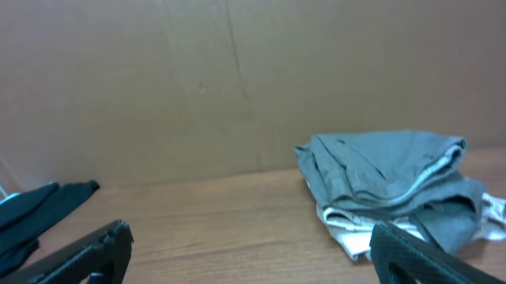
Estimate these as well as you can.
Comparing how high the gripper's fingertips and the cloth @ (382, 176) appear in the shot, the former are lower.
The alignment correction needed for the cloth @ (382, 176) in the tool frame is 22.4 centimeters right and 16.7 centimeters down.
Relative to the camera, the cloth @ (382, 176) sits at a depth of 43.9 centimeters.
